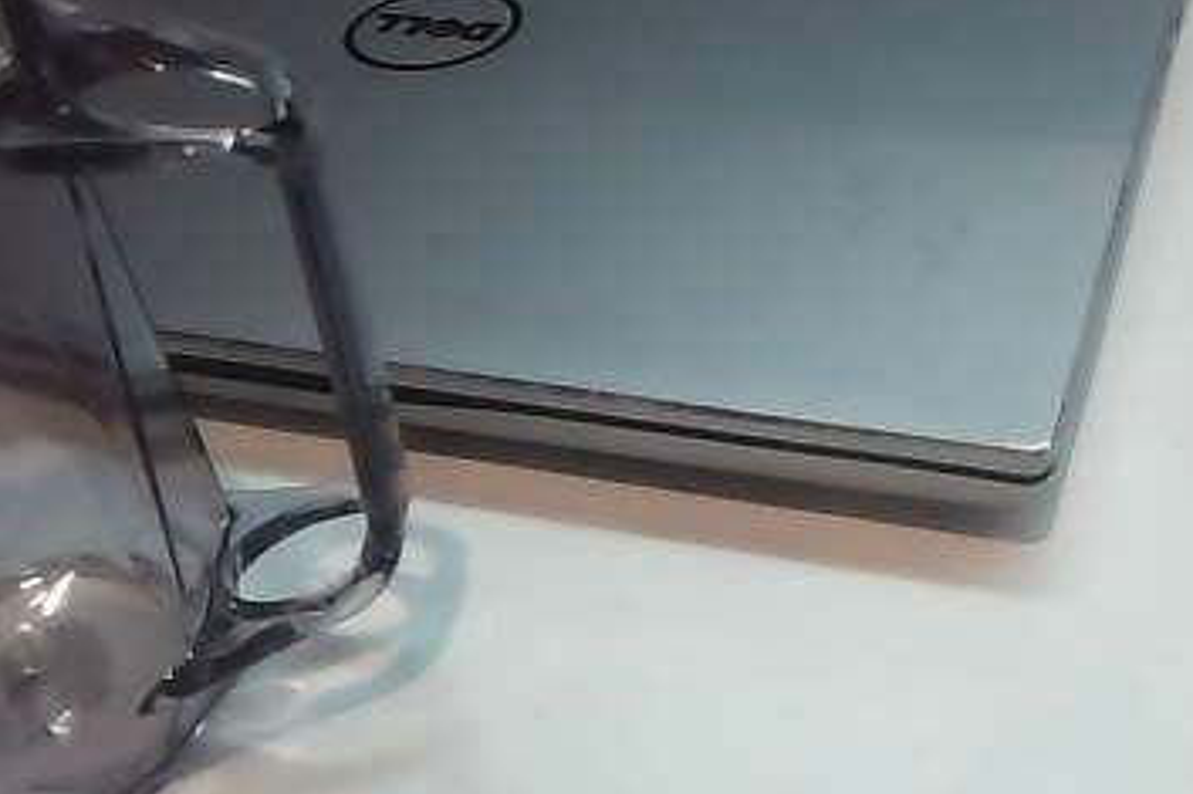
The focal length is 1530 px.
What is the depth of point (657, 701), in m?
0.227
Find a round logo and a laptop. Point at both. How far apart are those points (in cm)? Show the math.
Round logo: pixel (430, 28), depth ≈ 34.9 cm
Laptop: pixel (735, 136), depth ≈ 30.6 cm
Offset across the image ≈ 7.9 cm
Depth offset = 34.9 - 30.6 = 4.3 cm
Straight-line distance = √(offset across the image² + depth offset²) = √(7.9² + 4.3²) = 9.0 cm
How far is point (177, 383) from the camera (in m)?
0.278
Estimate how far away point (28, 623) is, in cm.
20.2
